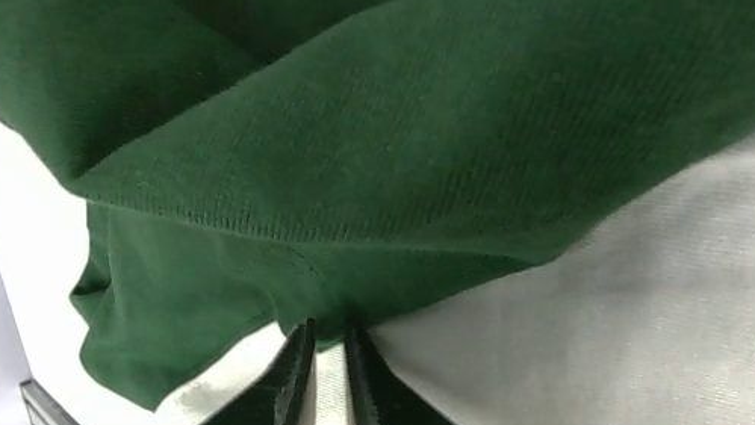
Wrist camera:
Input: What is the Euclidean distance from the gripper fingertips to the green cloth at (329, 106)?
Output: 78mm.
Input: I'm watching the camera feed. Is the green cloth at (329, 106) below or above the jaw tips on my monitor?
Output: Above.
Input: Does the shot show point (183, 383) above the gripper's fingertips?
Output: No.
